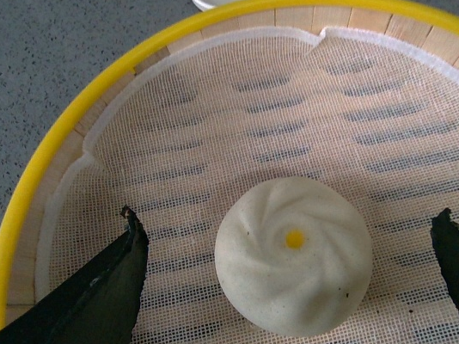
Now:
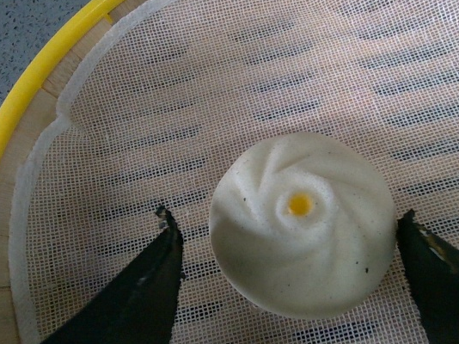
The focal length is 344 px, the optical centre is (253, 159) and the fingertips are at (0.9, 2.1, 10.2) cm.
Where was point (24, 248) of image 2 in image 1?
[48, 270]
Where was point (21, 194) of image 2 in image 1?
[49, 221]
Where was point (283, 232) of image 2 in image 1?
[280, 262]
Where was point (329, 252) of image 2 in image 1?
[317, 279]
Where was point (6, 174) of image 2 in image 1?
[38, 203]
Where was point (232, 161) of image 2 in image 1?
[234, 197]
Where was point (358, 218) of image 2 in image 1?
[341, 251]
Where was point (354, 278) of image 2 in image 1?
[337, 301]
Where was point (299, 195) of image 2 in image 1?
[294, 232]
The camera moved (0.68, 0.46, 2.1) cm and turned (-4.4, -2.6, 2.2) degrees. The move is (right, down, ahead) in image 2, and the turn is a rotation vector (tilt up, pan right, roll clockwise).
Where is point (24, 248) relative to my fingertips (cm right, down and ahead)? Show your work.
Match in image 1: (48, 270)
Lens distortion: small
With the camera's turn undone = (48, 270) rotated by (4.4, 2.6, -2.2) degrees = (76, 246)
Parallax in x = 76 − 24 = 52 px
Pixels from centre = 76 − 253 = -177 px
Depth = (focal length × move right − pixels from centre × move ahead) ÷ parallax = (344 × 0.68 − (-177) × 2.1) ÷ 52 = (233.92 − (-371.7)) ÷ 52 = 605.62 ÷ 52 = 11.6 cm
Right of the camera = (x − centre x) × depth ÷ focal length = (24 − 253) × 11.6 ÷ 344 = -7.7 cm
Down from the camera = (y − centre y) × depth ÷ focal length = (248 − 159) × 11.6 ÷ 344 = 3.0 cm
From the fingertips = (right, down, depth) − fingertips = (-7.7, 3.0, 11.6) − (0.9, 2.1, 10.2) = (-8.6, 0.9, 1.4) cm
Would the fingertips close on that exact spot? no
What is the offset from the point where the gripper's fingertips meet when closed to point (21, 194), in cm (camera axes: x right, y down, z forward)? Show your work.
Match in image 1: (49, 221)
Lens distortion: small
With the camera's turn undone = (49, 221) rotated by (4.4, 2.6, -2.2) degrees = (74, 200)
Parallax in x = 74 − 21 = 53 px
Pixels from centre = 74 − 253 = -179 px
Depth = (focal length × move right − pixels from centre × move ahead) ÷ parallax = (344 × 0.68 − (-179) × 2.1) ÷ 53 = (233.92 − (-375.9)) ÷ 53 = 609.82 ÷ 53 = 11.5 cm
Right of the camera = (x − centre x) × depth ÷ focal length = (21 − 253) × 11.5 ÷ 344 = -7.8 cm
Down from the camera = (y − centre y) × depth ÷ focal length = (194 − 159) × 11.5 ÷ 344 = 1.2 cm
From the fingertips = (right, down, depth) − fingertips = (-7.8, 1.2, 11.5) − (0.9, 2.1, 10.2) = (-8.7, -0.9, 1.3) cm
Would the fingertips close on that exact spot? no
